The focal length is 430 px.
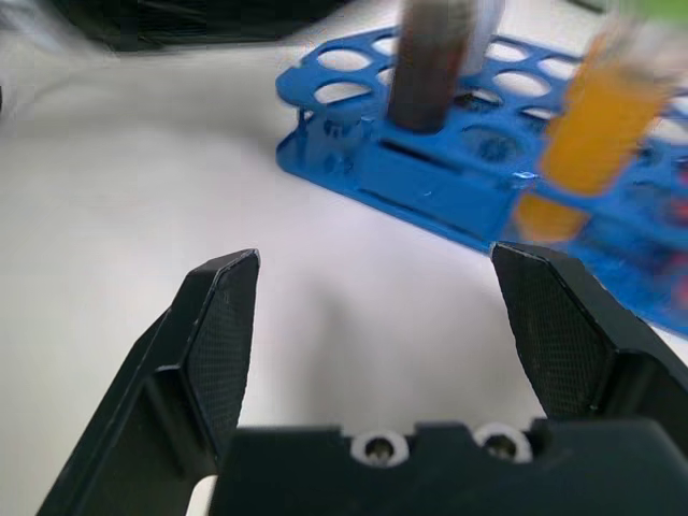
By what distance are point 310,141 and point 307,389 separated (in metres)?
0.142

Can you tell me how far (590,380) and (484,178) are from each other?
0.401ft

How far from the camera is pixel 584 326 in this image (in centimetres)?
6.7

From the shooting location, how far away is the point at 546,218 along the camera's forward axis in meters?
0.176

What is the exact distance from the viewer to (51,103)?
9.68 inches

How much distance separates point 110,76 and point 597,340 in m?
0.306

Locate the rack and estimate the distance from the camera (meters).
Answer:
[430,188], 0.186 meters

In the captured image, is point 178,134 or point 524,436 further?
point 178,134

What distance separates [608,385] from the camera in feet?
0.208

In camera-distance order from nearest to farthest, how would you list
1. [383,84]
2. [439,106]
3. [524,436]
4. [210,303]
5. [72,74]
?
1. [524,436]
2. [210,303]
3. [439,106]
4. [383,84]
5. [72,74]

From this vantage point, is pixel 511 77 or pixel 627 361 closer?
pixel 627 361

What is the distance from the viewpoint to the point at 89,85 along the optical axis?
0.858 ft

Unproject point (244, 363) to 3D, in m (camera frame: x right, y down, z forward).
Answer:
(-0.020, 0.022, 0.087)

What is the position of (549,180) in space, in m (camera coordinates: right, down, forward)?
(0.081, -0.030, 0.165)

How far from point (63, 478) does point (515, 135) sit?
190mm

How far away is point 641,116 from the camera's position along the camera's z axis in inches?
5.33

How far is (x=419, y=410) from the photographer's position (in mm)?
150

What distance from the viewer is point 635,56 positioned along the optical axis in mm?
126
